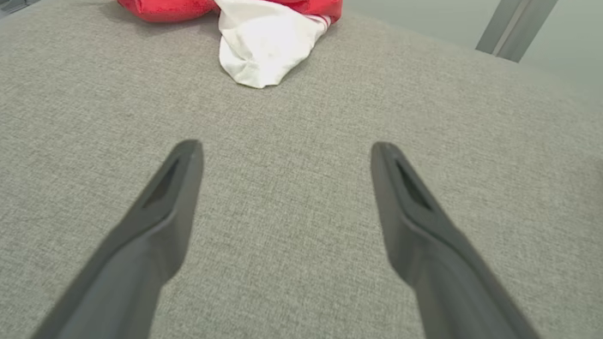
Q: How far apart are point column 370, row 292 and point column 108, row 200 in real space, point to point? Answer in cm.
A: 13.6 cm.
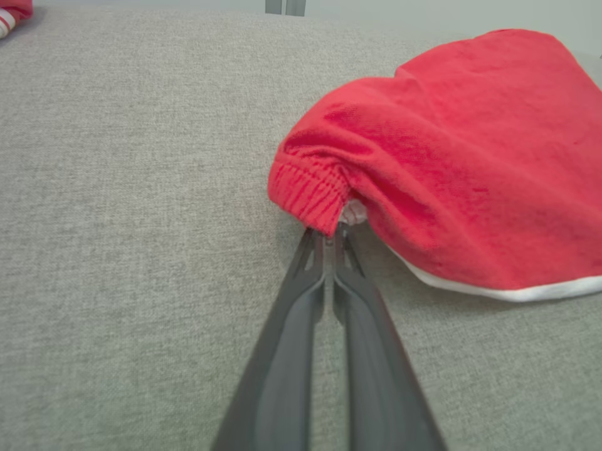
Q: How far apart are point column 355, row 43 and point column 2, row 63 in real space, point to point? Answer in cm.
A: 26.6 cm.
